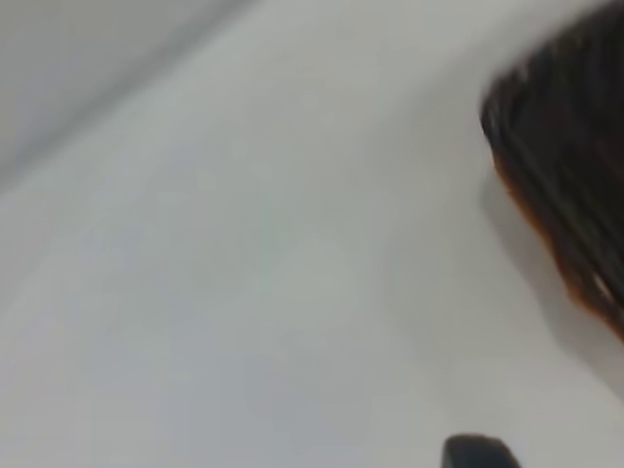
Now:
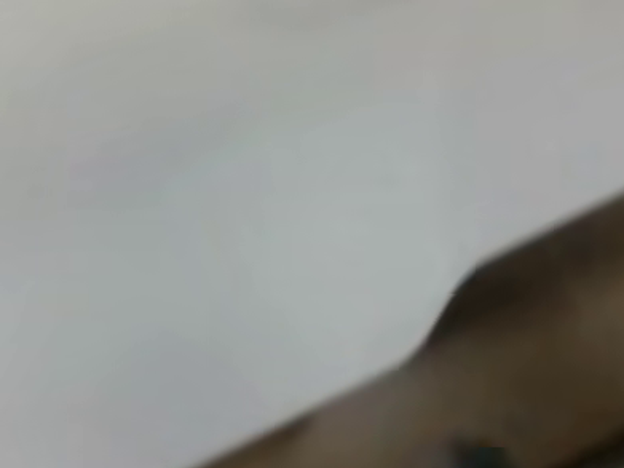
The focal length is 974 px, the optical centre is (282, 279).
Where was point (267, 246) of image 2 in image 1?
out of view
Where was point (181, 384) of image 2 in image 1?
out of view
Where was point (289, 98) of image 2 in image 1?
out of view
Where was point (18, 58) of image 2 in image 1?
out of view
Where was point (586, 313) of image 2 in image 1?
out of view
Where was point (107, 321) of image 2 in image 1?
out of view
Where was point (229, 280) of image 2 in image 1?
out of view
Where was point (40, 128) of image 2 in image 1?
out of view
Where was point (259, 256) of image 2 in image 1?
out of view
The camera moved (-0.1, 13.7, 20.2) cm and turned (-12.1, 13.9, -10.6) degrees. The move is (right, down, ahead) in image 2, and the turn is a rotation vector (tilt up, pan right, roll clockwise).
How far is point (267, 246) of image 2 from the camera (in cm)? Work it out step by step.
Same point in image 1: out of view, so can't triangulate
Depth ≈ 44.3 cm
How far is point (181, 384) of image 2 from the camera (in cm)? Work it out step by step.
Same point in image 1: out of view, so can't triangulate
Depth ≈ 43.8 cm
